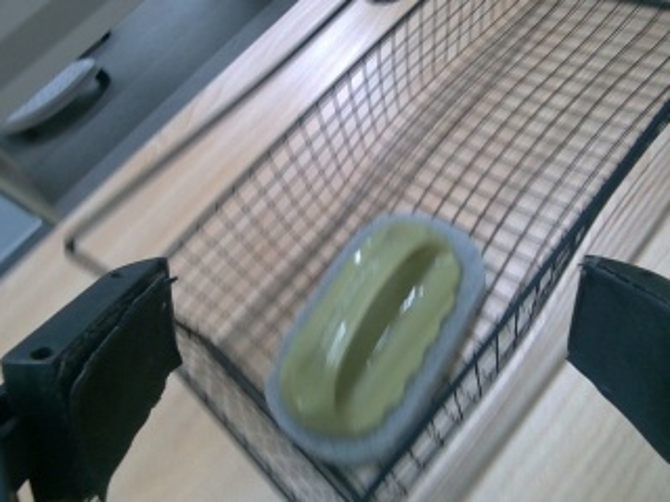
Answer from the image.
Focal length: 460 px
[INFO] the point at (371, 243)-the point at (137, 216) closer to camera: The point at (371, 243).
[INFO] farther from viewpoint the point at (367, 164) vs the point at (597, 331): The point at (367, 164).
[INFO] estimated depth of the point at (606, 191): 0.17 meters.
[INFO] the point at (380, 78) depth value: 0.35 meters.
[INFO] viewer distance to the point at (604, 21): 0.31 meters.
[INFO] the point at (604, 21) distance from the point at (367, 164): 0.19 meters.
